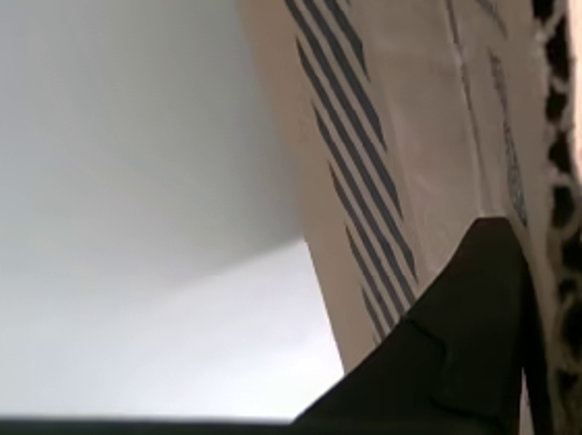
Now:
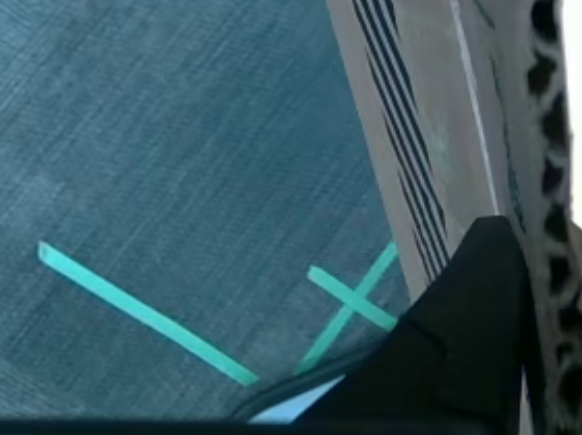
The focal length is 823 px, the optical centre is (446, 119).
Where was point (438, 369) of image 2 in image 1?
on the gripper
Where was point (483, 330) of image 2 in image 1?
on the gripper
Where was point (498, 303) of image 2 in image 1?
on the gripper
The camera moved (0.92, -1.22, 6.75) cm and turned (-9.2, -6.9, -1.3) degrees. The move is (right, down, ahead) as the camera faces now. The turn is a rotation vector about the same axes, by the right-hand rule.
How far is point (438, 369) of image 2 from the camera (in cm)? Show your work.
Match in image 1: it moves with the camera, so can't triangulate
Depth: about 6.4 cm
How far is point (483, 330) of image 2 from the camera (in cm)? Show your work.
Match in image 1: it moves with the camera, so can't triangulate
Depth: about 7.1 cm
